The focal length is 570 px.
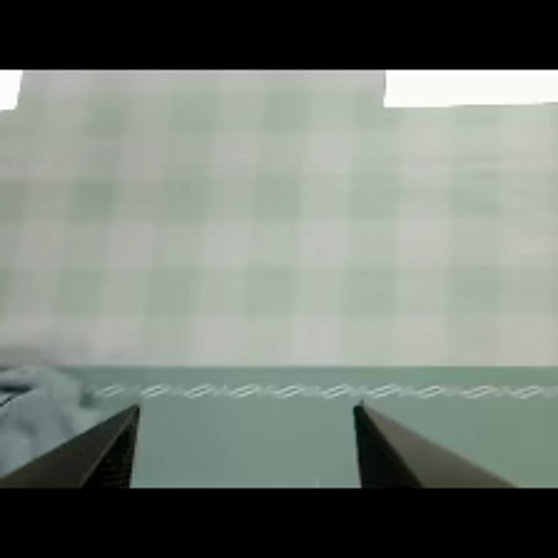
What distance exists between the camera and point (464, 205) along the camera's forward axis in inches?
18.86

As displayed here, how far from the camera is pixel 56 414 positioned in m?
0.46

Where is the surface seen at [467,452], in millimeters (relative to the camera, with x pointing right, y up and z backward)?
(169, -107, -431)

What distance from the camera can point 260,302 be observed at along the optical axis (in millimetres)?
473

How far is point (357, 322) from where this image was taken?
1.519 ft

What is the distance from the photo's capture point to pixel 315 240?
18.98 inches

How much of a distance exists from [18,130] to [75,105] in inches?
2.28

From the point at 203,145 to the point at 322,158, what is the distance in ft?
0.35

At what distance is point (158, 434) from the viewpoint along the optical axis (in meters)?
0.45

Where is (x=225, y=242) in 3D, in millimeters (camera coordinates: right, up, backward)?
(-14, 57, -487)

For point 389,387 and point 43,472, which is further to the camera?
point 389,387

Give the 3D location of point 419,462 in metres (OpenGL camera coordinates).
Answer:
(0.046, -0.039, -0.147)

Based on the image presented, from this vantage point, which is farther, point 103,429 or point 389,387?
point 389,387

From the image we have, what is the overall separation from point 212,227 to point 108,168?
0.374ft

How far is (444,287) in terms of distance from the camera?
1.521 ft

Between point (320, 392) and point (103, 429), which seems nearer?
point (103, 429)

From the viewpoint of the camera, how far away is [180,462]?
1.447 ft

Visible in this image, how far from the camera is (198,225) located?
0.49 m

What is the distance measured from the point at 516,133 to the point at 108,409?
0.41 metres

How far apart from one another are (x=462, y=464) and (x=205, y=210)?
383 mm

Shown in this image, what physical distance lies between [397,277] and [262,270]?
0.11 meters
